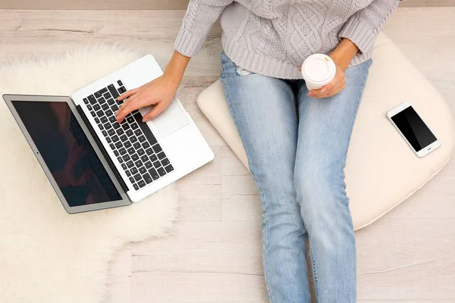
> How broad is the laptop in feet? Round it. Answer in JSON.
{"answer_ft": 1}
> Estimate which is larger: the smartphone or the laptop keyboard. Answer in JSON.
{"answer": "laptop keyboard"}
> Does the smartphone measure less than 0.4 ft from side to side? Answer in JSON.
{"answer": true}
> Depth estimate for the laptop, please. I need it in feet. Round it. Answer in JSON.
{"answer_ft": 6}
